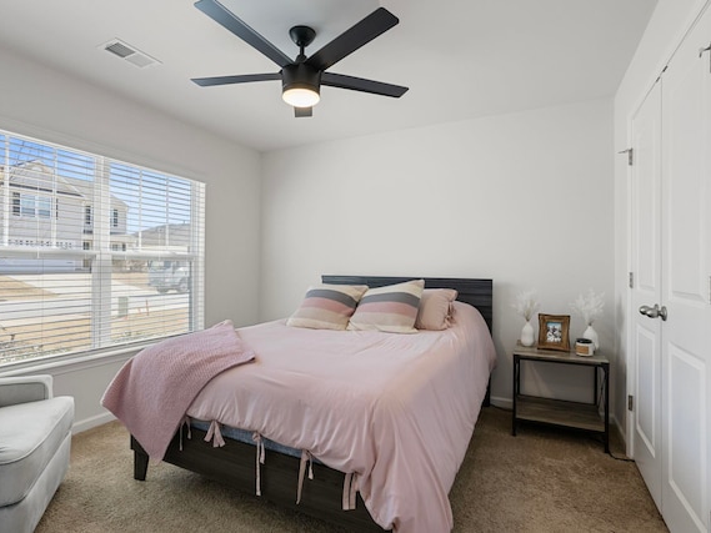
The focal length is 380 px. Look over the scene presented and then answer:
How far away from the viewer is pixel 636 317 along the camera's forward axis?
7.55ft

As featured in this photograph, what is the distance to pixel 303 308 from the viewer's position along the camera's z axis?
302 cm

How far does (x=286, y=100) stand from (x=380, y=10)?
0.72 meters

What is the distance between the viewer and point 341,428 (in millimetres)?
1399

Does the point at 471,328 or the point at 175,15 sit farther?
the point at 471,328

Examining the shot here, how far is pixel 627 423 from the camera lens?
2.43 metres

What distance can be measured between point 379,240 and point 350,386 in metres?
2.40

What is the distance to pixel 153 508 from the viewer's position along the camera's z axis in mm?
1814

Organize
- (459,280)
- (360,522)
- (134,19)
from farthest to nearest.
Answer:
(459,280) > (134,19) > (360,522)

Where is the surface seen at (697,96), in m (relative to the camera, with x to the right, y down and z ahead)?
(1.29, -0.64, 1.47)

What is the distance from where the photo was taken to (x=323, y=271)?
13.3 feet

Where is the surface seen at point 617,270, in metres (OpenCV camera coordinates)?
(1.92, 0.03, 2.85)

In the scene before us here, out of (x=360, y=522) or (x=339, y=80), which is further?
(x=339, y=80)

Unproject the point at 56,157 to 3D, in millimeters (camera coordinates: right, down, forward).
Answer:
(-2069, -752, 2570)

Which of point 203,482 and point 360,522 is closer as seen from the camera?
point 360,522

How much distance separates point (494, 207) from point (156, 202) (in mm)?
2943

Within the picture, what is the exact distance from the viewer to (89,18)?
6.57 ft

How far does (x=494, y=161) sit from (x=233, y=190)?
2.60 meters

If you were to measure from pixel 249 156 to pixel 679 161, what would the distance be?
372 centimetres

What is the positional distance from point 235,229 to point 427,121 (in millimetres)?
2233

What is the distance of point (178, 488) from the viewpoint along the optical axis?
6.48ft

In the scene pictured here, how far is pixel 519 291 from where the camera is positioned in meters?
3.22

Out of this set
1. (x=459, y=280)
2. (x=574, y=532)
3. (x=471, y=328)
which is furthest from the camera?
(x=459, y=280)
